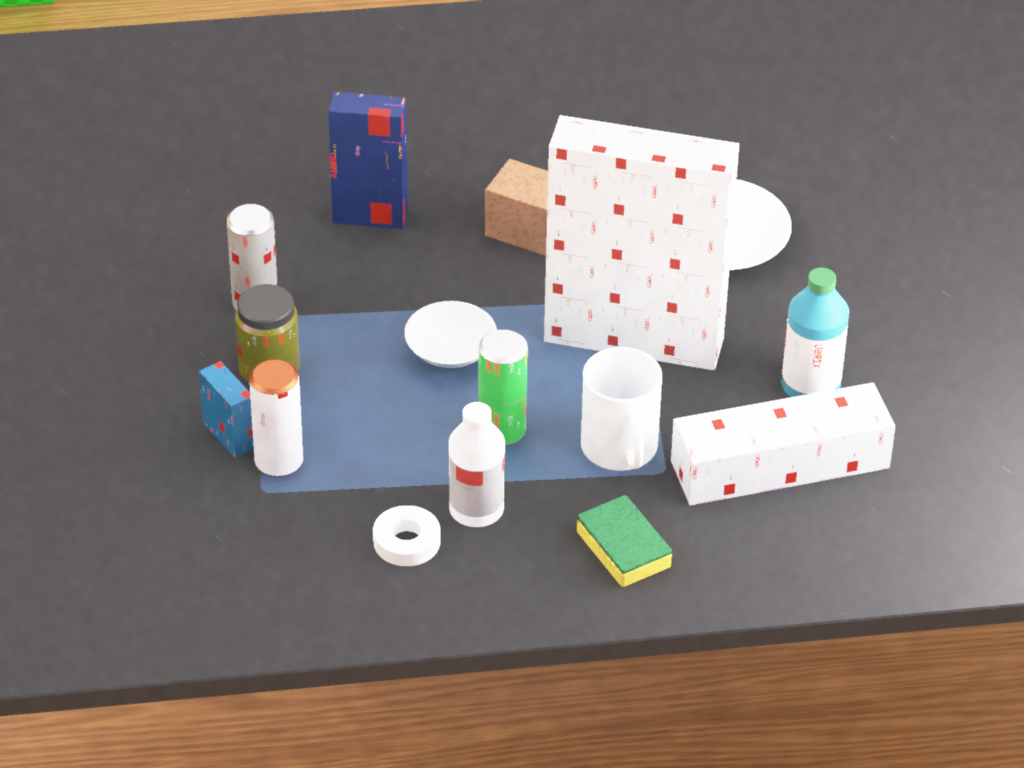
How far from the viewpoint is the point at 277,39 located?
4006 millimetres

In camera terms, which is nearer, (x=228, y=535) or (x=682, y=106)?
(x=228, y=535)

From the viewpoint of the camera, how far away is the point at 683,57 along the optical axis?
3989mm

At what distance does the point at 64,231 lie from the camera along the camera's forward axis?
147.04 inches

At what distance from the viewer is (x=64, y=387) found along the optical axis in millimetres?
3543

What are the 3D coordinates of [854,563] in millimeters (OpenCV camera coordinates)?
(368, 193, 3362)

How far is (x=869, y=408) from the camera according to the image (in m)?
3.44

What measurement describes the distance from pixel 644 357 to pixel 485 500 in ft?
0.80

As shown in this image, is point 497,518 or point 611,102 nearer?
point 497,518

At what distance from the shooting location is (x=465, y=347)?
3.59 m

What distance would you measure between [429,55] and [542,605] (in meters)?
0.95

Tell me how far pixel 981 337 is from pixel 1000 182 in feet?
0.93

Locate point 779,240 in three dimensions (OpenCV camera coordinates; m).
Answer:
(0.317, -0.170, 3.708)

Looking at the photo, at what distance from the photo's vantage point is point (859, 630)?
331.6 cm

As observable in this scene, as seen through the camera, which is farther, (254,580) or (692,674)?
(692,674)

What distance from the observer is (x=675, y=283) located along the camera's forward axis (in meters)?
3.50

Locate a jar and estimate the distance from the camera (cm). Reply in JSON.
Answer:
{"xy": [266, 327], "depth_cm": 347.9}

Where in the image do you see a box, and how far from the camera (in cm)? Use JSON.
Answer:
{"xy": [368, 159], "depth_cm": 367.4}

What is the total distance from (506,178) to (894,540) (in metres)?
0.67
